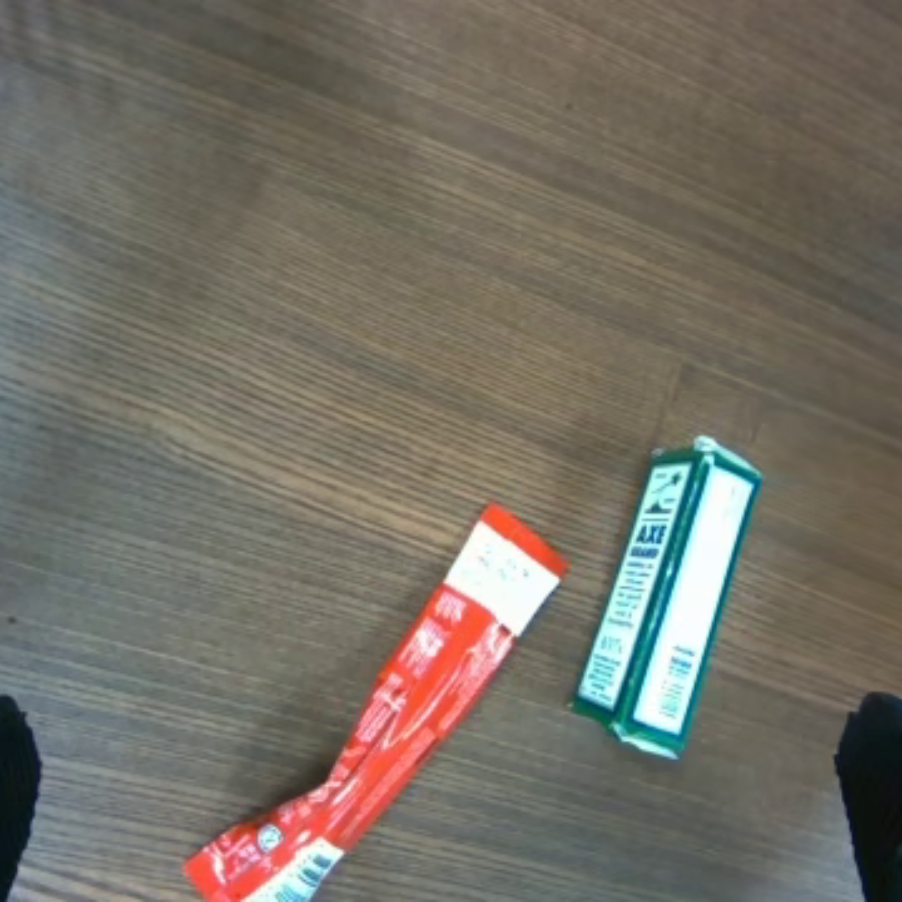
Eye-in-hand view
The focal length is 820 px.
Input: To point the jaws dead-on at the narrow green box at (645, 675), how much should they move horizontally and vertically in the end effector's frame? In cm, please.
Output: 6.3 cm to the right, 10.1 cm down
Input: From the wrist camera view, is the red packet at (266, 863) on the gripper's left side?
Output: yep
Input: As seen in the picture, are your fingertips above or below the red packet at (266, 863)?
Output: above
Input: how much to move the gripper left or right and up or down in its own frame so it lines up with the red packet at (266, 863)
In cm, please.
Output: 5.1 cm to the left, 14.0 cm down
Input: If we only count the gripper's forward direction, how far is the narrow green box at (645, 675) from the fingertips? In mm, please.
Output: 126 mm
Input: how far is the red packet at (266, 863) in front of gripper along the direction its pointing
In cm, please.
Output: 9.0 cm
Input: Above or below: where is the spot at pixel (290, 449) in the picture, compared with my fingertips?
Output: above
